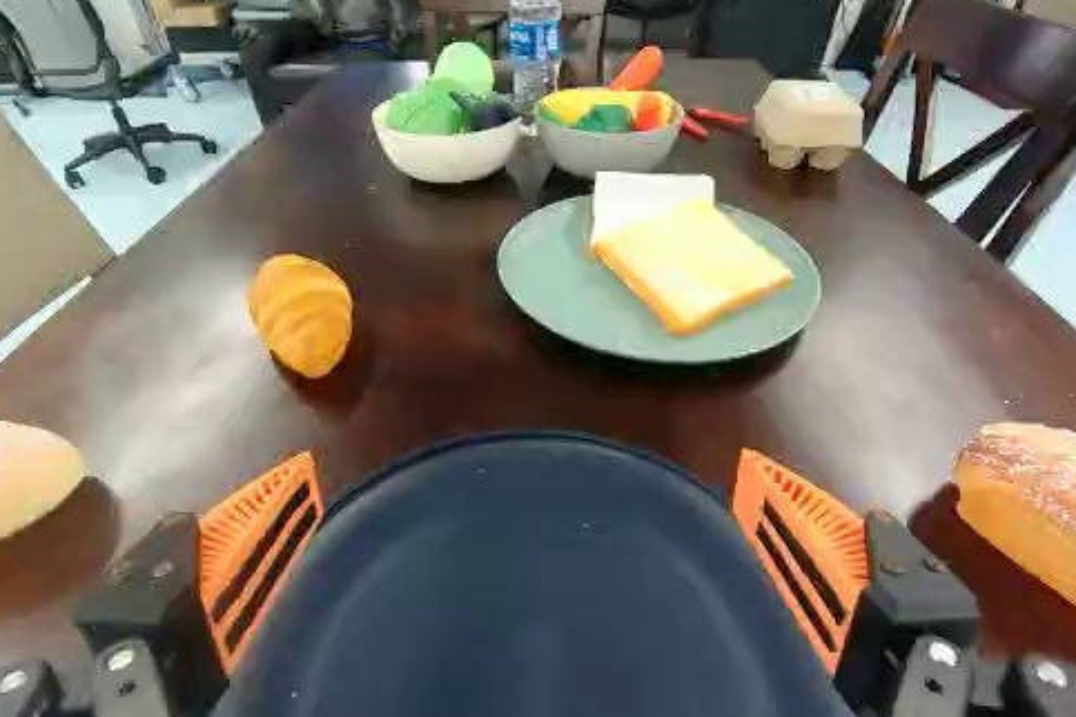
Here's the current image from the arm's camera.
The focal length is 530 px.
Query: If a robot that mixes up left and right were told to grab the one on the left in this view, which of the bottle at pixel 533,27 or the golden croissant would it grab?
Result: the bottle
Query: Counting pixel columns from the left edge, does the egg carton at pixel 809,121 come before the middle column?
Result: no
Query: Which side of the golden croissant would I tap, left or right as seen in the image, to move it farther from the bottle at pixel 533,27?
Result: right
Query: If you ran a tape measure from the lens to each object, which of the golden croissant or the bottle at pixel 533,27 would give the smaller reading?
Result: the golden croissant
